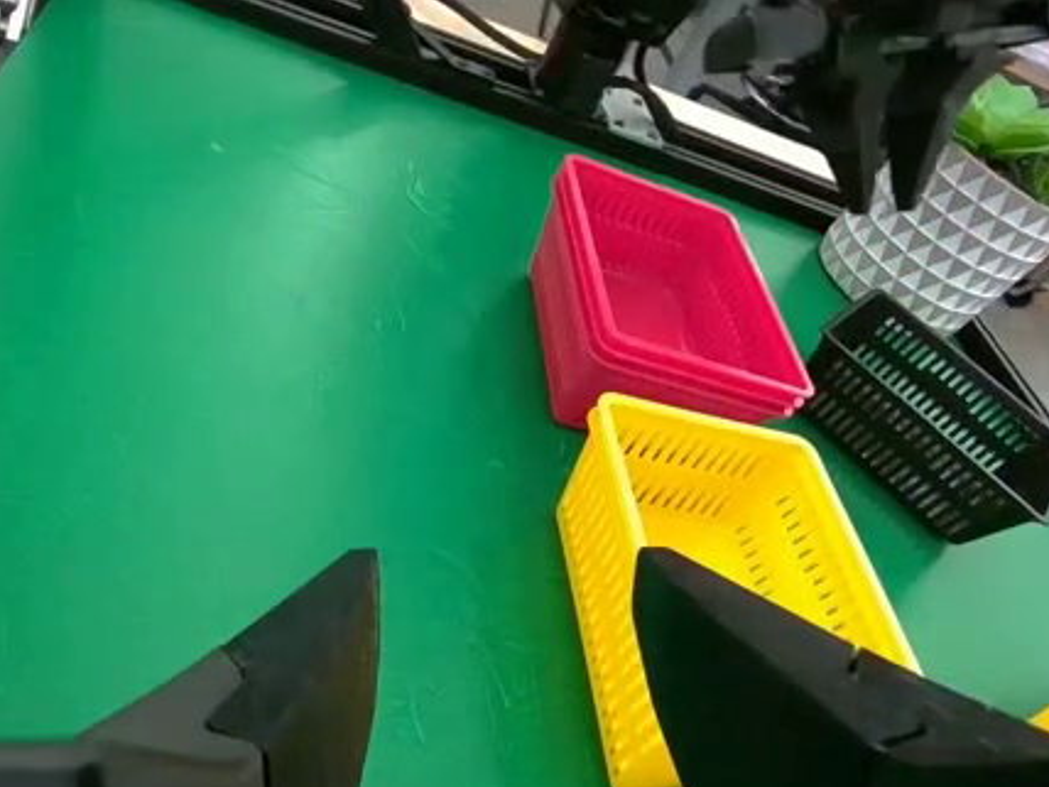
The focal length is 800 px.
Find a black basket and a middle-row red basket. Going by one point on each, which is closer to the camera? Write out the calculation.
Black basket: at (1001, 486), depth ≈ 41.4 cm
Middle-row red basket: at (631, 234), depth ≈ 45.5 cm
Comparison: 41.4 < 45.5
Answer: black basket
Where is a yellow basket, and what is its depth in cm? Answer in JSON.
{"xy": [702, 486], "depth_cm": 35.3}
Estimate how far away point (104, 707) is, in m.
0.233
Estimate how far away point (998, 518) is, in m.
0.422
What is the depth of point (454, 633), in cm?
29.3
